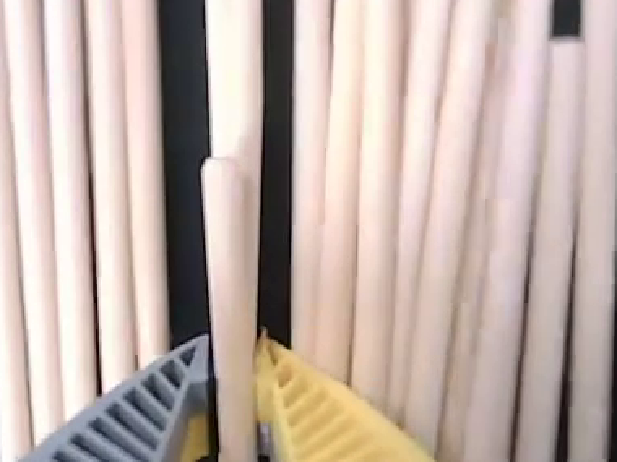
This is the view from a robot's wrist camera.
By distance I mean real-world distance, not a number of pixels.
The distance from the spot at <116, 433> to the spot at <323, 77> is 0.064 m.
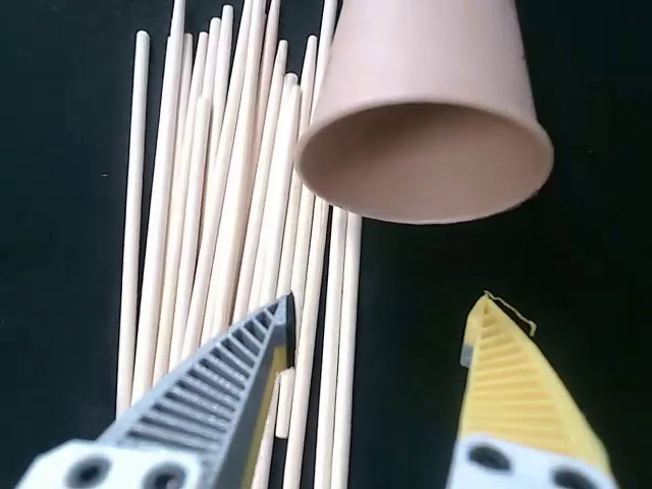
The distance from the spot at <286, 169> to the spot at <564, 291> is 0.112 m.
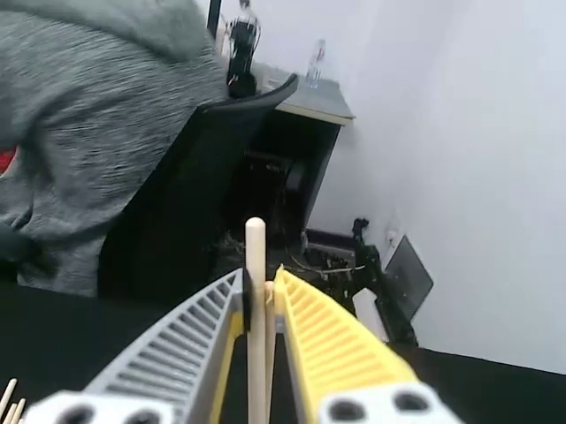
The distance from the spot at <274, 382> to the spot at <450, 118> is 1.239 m.
